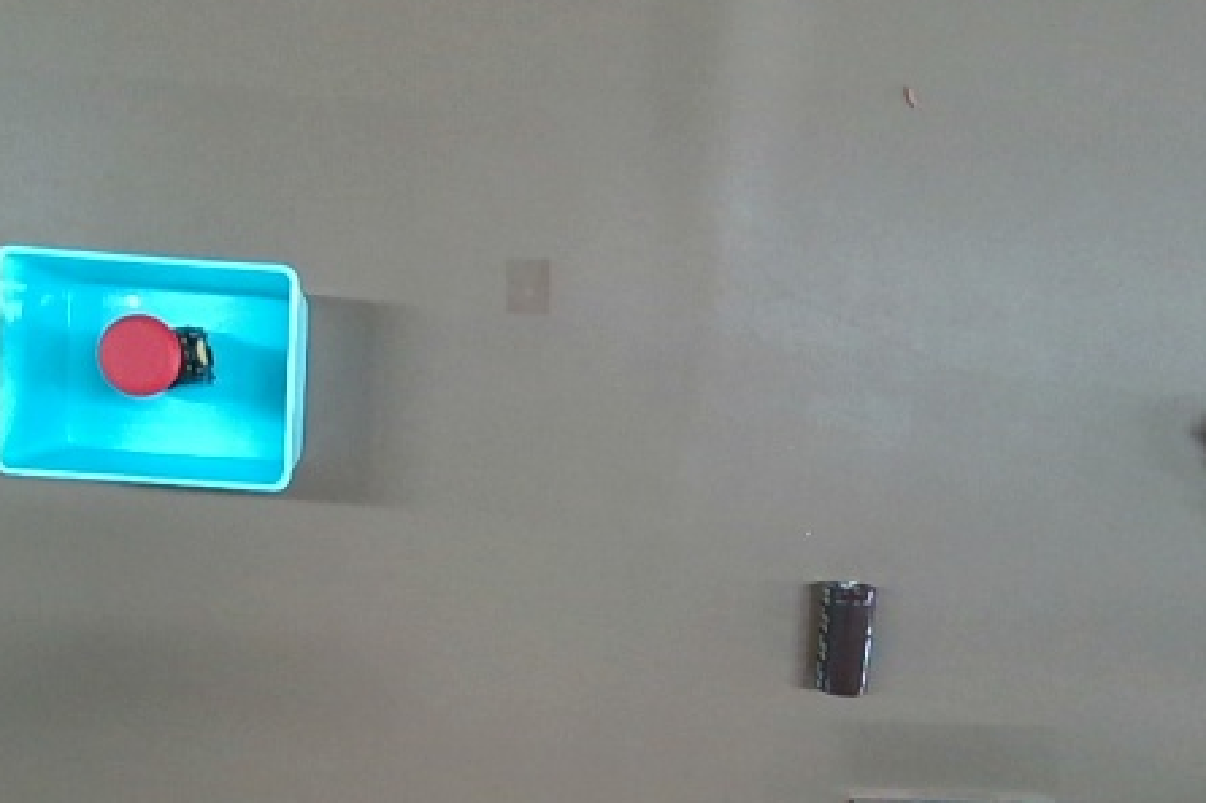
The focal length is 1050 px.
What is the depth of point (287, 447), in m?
0.509
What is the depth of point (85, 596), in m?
0.589
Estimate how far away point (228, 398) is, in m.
0.577
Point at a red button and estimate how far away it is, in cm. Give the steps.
Position in the image: (139, 347)
Opposite edges: (139, 314), (139, 396)
Apparent size = 396 - 314 = 82 px
True size ~ 3.8 cm
Distance from the camera = focal length * true size / apparent size = 1050 * 3.8 / 82 = 48.7 cm
